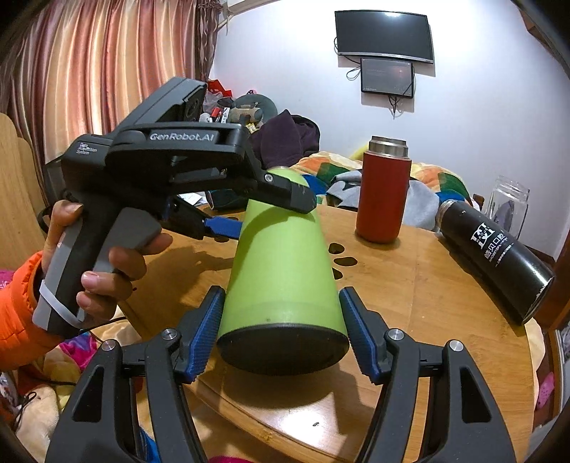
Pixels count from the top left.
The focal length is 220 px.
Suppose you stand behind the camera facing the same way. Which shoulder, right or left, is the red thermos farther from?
Left

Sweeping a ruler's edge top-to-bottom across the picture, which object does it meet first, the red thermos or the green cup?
The red thermos

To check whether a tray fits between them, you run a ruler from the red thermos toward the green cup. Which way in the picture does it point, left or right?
Left

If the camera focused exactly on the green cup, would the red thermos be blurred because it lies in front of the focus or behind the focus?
Behind the focus

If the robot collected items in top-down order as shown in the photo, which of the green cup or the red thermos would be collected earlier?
The red thermos

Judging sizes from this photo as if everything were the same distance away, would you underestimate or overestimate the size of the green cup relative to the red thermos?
Overestimate

